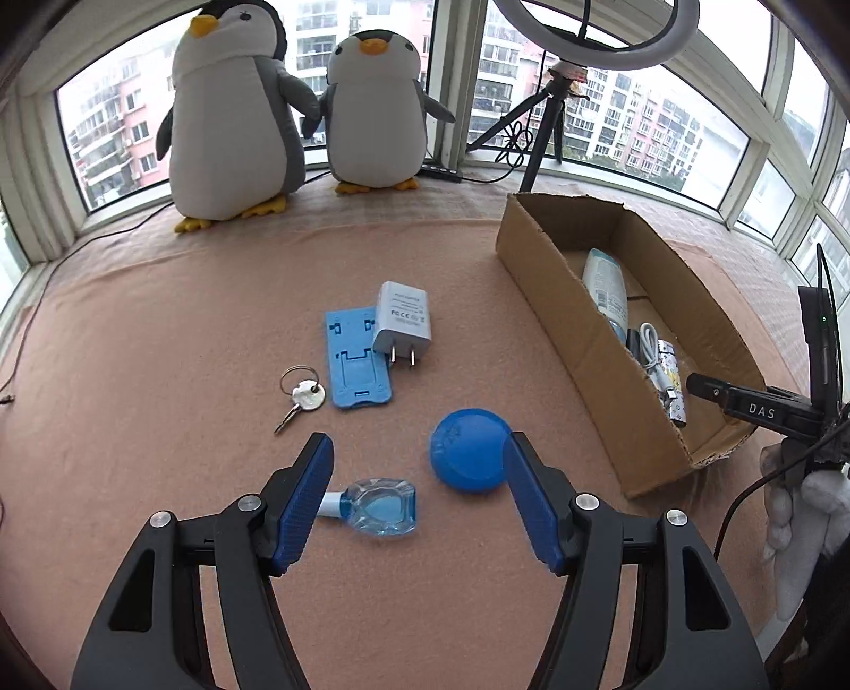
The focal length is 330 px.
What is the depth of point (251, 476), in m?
0.158
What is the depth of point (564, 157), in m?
0.476
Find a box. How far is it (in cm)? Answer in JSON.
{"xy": [630, 434], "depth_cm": 15.7}
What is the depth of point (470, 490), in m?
0.157
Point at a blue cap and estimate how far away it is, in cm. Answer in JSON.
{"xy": [467, 441], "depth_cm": 17.0}
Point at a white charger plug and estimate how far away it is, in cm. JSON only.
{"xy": [402, 319], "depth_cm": 20.2}
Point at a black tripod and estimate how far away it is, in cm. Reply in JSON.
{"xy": [556, 92], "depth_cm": 30.2}
